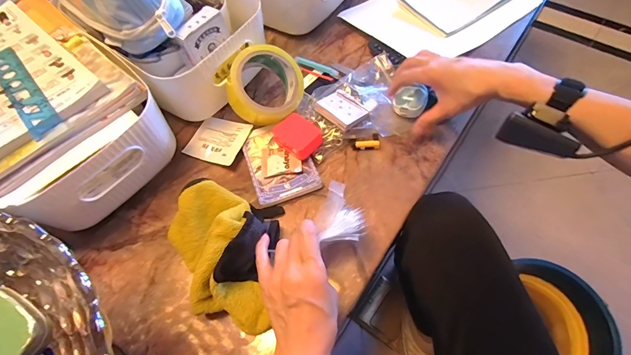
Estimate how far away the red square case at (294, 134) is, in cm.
44.4
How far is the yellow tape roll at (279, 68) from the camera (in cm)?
46.0
